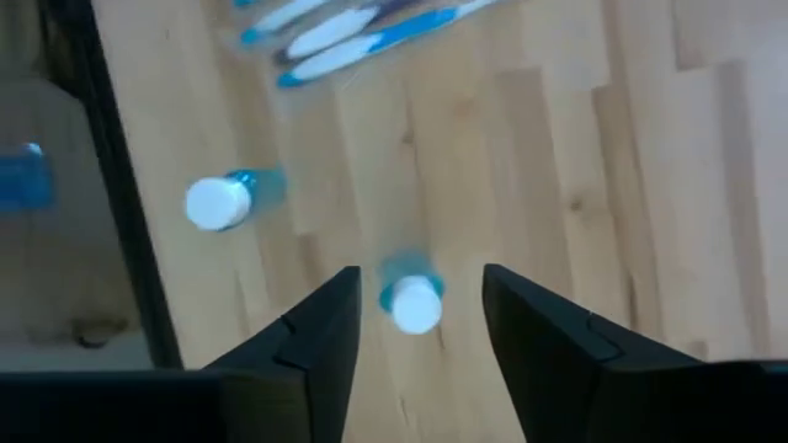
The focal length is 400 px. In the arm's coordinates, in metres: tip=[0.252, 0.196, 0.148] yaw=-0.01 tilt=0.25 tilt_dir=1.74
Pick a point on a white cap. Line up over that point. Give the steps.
White cap: at (415, 302)
Where the gripper would land: (418, 219)
Offset right in the image ~ -0.004 m
Offset up in the image ~ -0.027 m
Image right, in the arm's axes = (cos(yaw), sin(yaw)) = (cos(-0.01), sin(-0.01)) = (1.000, -0.010)
Image up, in the arm's axes = (-sin(yaw), cos(yaw)) = (0.010, 1.000)
Move = offset right * image right + offset up * image up = -0.004 * (1.000, -0.010) + (-0.027) * (0.010, 1.000) = (-0.004, -0.027) m
Target = tip + move = (0.252, 0.196) + (-0.004, -0.027) = (0.248, 0.169) m
Distance to move = sqrt((-0.004)**2 + (-0.027)**2) = 0.027 m
Already lined up (within 0.02 m)? 0.027 >= 0.02, so no
